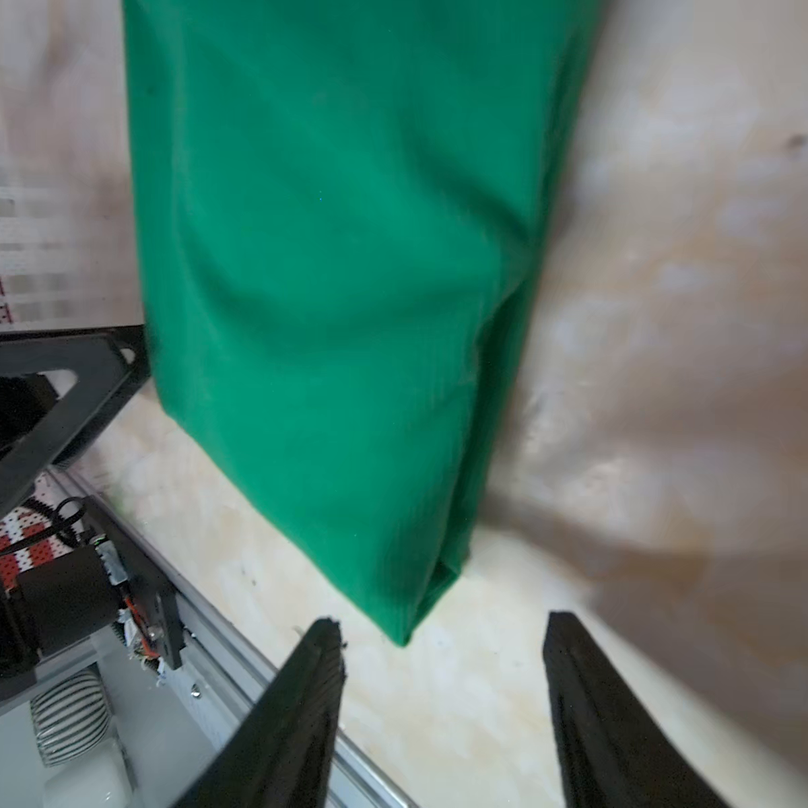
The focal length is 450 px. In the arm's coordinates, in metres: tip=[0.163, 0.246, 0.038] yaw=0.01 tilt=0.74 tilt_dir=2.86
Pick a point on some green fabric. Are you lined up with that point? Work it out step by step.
Green fabric: at (347, 136)
Going straight down, the gripper lands at: (509, 583)
Offset right in the picture: about -0.023 m
Offset up in the picture: about 0.095 m
Picture right, in the arm's axes = (cos(yaw), sin(yaw)) = (cos(0.01), sin(0.01)) = (1.000, 0.010)
Picture up, in the arm's axes = (-sin(yaw), cos(yaw)) = (-0.010, 1.000)
Move = offset right * picture right + offset up * picture up = -0.023 * (1.000, 0.010) + 0.095 * (-0.010, 1.000) = (-0.024, 0.095) m
Target = tip + move = (0.163, 0.246) + (-0.024, 0.095) = (0.139, 0.341) m
Length of the move = sqrt((-0.024)^2 + 0.095^2) = 0.098 m
Lined up (within 0.02 m)? 0.098 >= 0.02, so no
